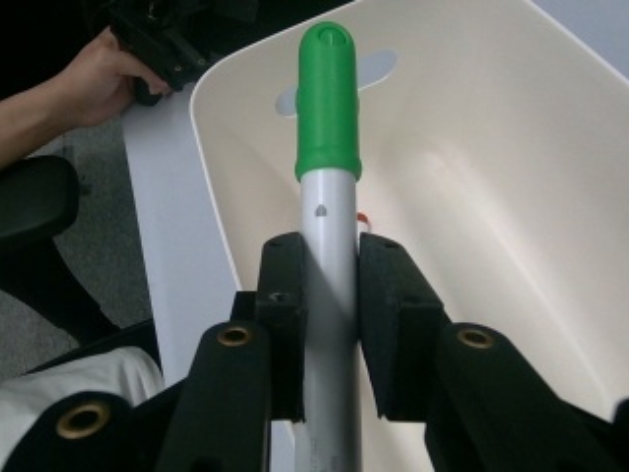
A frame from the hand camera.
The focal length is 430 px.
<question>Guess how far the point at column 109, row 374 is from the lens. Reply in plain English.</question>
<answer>Along the camera's viewing axis, the point at column 109, row 374 is 0.398 m out.</answer>
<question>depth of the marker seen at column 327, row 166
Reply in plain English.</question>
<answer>The camera is separated from the marker seen at column 327, row 166 by 0.100 m.</answer>
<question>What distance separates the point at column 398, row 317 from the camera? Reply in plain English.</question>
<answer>The camera is separated from the point at column 398, row 317 by 0.069 m.</answer>
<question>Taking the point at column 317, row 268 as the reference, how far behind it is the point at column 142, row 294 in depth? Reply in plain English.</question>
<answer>Measured from the camera, the point at column 142, row 294 sits behind the point at column 317, row 268 by 1.030 m.</answer>
